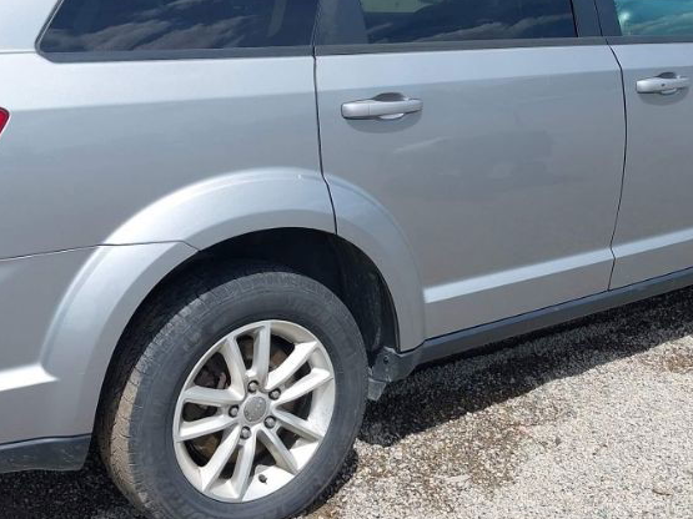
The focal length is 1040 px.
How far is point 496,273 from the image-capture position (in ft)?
11.2

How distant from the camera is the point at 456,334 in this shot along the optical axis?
11.1 ft

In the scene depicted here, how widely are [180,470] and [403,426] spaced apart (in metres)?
1.12

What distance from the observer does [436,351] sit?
3347mm

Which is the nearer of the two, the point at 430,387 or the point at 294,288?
the point at 294,288

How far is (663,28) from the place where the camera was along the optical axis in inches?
148

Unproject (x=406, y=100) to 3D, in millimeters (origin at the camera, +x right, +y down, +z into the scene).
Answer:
(174, -463, 2994)

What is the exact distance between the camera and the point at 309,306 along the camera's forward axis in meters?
2.91

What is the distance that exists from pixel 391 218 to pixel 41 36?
3.66ft

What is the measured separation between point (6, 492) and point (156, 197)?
4.17 feet

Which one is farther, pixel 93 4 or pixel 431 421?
pixel 431 421

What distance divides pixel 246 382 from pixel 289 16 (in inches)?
40.4

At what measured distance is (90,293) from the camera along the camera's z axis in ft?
8.31

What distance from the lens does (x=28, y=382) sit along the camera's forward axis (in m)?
2.54

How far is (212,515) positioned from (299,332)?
0.56 m

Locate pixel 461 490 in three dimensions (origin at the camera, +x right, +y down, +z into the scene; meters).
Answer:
(0.36, 0.72, 3.30)

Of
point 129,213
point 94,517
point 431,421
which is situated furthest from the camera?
point 431,421

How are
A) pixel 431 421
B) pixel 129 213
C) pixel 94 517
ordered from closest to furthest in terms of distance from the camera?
pixel 129 213 → pixel 94 517 → pixel 431 421

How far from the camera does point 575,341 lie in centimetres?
444

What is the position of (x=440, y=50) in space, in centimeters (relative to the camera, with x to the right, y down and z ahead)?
(29, -64, 314)

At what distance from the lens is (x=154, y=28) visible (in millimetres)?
2650

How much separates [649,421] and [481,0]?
161cm

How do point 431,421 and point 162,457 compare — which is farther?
point 431,421
